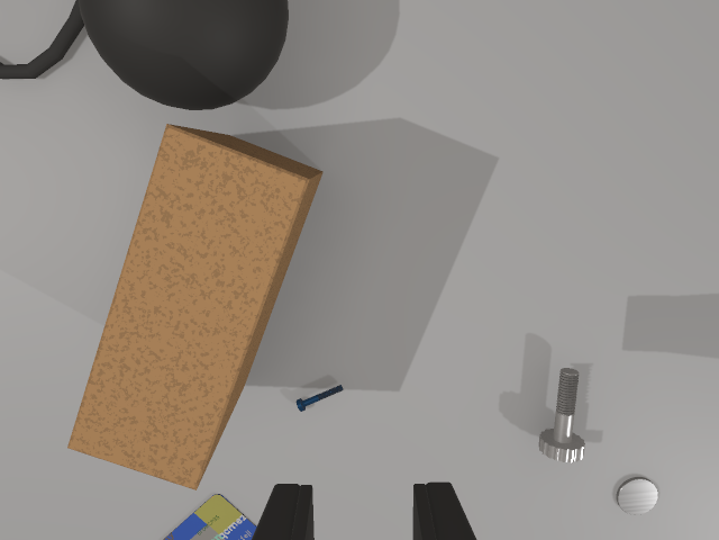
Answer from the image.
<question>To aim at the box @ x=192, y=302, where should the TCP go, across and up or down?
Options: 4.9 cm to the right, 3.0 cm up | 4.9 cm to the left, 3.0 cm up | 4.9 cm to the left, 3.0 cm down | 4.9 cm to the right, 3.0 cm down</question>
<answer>4.9 cm to the left, 3.0 cm up</answer>
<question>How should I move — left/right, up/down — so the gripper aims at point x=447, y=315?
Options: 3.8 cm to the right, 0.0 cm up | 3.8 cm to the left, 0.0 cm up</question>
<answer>3.8 cm to the right, 0.0 cm up</answer>
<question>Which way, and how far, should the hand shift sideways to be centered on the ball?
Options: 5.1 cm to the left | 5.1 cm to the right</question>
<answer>5.1 cm to the left</answer>
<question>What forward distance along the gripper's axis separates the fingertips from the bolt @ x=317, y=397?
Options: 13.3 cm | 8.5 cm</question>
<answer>13.3 cm</answer>
